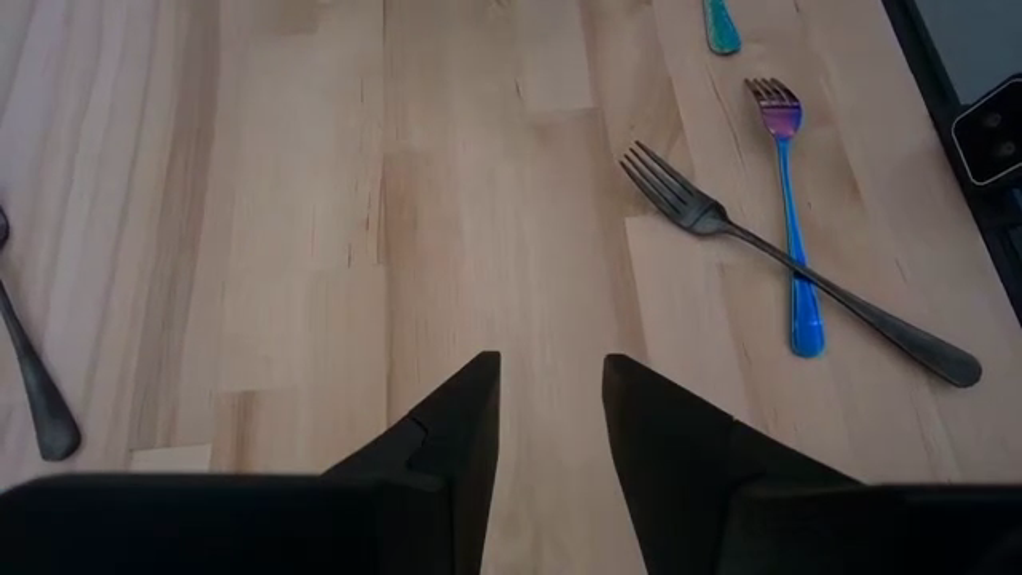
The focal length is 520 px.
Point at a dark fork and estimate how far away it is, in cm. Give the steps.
Position in the image: (690, 208)
Edges: (624, 162), (971, 384)
Size in the image = sqrt((971 - 624)^2 + (384 - 162)^2) = 412 px
True size ≈ 21.1 cm
Depth = focal length * true size / size in the image = 520 * 21.1 / 412 = 26.6 cm
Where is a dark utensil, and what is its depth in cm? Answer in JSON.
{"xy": [58, 436], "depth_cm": 27.0}
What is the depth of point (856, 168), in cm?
30.3
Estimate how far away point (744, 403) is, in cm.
26.3
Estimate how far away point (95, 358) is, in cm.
28.5
